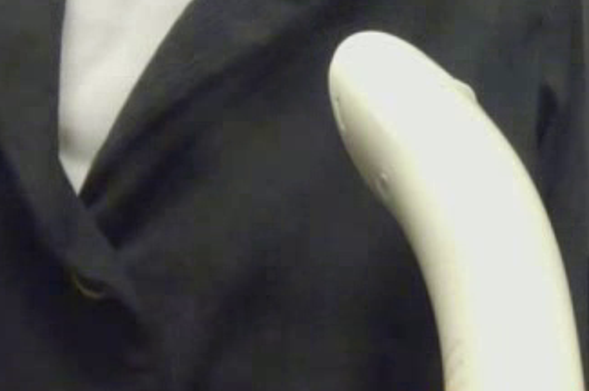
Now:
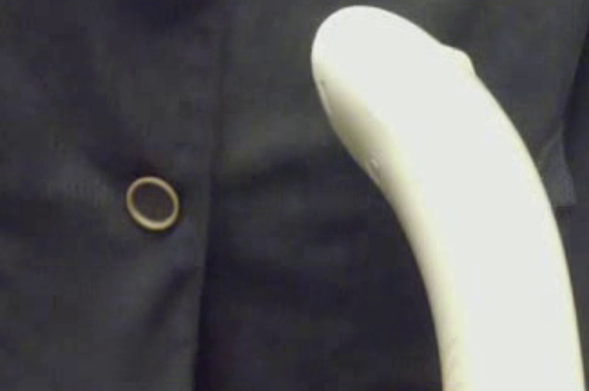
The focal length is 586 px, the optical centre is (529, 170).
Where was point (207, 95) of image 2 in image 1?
out of view
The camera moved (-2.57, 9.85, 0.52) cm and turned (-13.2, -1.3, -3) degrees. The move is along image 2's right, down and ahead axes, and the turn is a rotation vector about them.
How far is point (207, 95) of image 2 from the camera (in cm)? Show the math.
Match in image 1: out of view, so can't triangulate
Depth by eye ≈ 17.7 cm
